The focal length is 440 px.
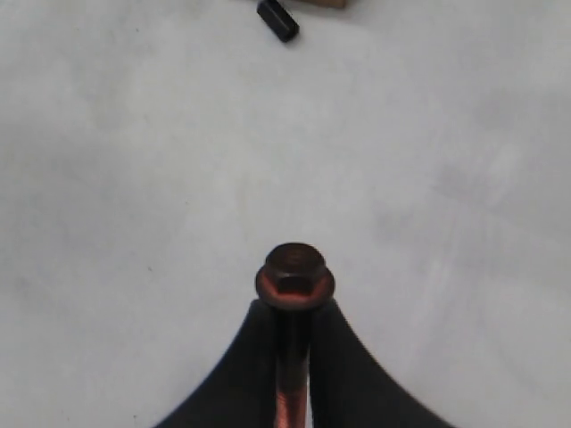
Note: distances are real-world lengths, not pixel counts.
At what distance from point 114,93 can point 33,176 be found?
82 millimetres

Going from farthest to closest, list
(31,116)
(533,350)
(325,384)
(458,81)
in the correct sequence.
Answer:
(31,116)
(458,81)
(533,350)
(325,384)

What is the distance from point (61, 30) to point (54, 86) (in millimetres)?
44

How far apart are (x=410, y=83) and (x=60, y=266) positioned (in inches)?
10.50

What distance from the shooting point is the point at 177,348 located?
0.937 feet

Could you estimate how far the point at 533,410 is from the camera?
0.837ft

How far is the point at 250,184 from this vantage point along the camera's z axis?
295 mm

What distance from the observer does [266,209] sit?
29.1 centimetres

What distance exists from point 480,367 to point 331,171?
5.85 inches

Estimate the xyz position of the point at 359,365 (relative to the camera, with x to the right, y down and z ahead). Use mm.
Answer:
(14, 33, 86)

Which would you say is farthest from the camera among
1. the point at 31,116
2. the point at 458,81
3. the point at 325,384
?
the point at 31,116

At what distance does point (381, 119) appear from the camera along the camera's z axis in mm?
292

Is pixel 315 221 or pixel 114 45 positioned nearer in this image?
pixel 315 221

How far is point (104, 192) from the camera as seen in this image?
12.07 inches

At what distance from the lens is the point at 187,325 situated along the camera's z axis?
11.30 inches

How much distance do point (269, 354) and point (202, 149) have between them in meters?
0.229

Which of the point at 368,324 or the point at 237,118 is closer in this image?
the point at 368,324

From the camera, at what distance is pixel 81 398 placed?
0.287 metres

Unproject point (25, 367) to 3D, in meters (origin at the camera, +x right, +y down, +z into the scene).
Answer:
(-0.176, 0.115, 0.294)

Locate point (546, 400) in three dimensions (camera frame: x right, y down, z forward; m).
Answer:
(0.149, 0.119, 0.256)

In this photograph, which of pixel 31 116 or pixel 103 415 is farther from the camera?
pixel 31 116

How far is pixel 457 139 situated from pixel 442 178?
0.028 metres

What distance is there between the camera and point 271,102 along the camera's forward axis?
302mm
